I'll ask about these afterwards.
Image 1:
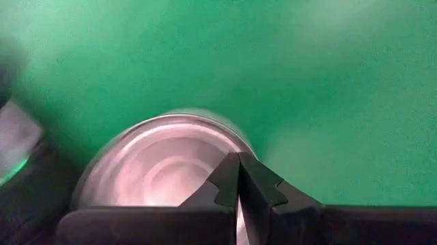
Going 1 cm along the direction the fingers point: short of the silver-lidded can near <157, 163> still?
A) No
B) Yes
B
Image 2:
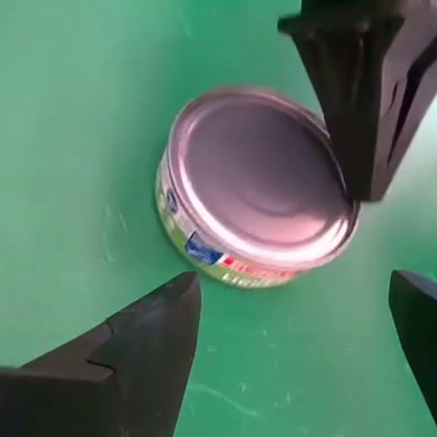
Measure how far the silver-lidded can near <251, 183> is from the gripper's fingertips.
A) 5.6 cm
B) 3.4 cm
A
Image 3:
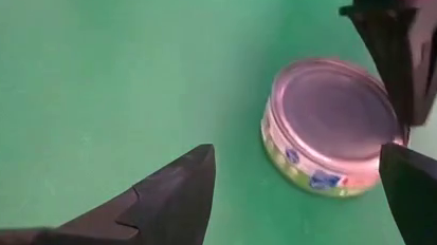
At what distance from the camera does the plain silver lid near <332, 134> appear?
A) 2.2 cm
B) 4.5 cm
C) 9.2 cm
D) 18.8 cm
D
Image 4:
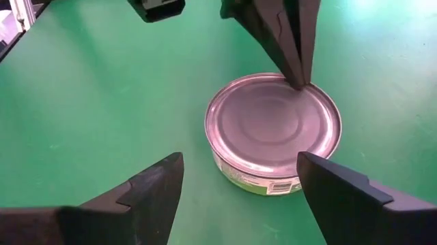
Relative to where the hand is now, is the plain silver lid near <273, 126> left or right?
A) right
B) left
A
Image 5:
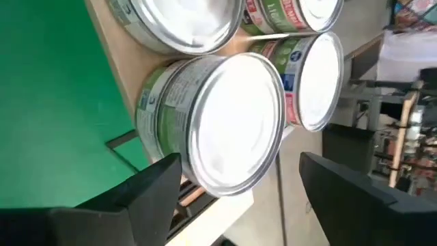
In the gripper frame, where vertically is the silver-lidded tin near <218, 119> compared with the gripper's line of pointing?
Up: 1.2 cm
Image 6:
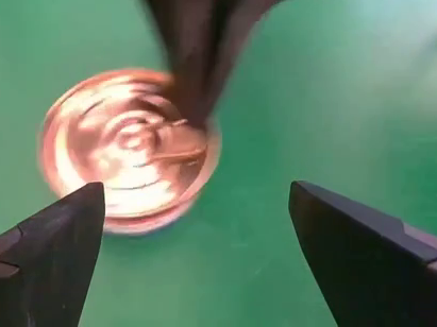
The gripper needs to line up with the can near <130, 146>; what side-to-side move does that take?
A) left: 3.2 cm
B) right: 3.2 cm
A
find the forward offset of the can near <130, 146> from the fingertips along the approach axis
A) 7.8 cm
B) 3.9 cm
A
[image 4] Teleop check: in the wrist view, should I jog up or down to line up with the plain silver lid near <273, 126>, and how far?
Up: 0.6 cm
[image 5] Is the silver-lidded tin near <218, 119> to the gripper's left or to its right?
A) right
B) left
B
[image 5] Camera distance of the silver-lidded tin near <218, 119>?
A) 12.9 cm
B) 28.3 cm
A
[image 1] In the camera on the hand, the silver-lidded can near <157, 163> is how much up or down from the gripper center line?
Down: 1.3 cm
